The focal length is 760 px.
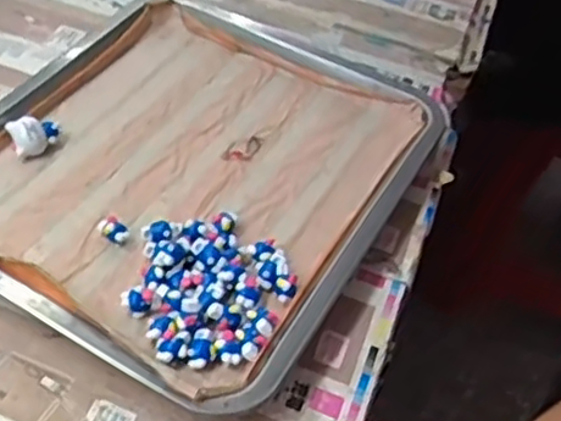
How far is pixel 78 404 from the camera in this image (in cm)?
38.4

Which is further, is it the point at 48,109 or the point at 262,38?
the point at 262,38

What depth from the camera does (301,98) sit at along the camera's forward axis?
0.56 m

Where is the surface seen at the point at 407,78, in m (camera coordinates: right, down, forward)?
(0.093, -0.097, 0.581)

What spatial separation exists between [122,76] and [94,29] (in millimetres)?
66

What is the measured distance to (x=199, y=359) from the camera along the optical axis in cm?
40.0

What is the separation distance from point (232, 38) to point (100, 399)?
12.33 inches

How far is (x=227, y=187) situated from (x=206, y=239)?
0.06m

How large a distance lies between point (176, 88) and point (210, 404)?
0.889 feet

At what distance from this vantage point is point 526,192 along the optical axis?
139.4 centimetres

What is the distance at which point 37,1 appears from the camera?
0.61 metres

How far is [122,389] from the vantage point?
0.39 m

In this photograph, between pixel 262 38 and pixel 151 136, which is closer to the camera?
pixel 151 136

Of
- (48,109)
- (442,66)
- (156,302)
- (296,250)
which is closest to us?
(156,302)

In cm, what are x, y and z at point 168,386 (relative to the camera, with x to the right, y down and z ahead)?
(-5.6, 8.9, 37.6)

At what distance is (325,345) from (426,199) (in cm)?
13.9

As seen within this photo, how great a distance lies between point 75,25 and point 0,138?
6.14 inches

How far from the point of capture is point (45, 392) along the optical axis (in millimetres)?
386

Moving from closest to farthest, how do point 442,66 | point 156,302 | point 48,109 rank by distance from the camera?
1. point 156,302
2. point 48,109
3. point 442,66

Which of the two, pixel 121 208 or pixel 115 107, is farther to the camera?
pixel 115 107

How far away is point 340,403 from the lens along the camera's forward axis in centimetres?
41.0

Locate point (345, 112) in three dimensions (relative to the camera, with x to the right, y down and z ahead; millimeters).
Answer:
(46, -70, 562)

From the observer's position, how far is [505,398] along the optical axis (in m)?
1.15
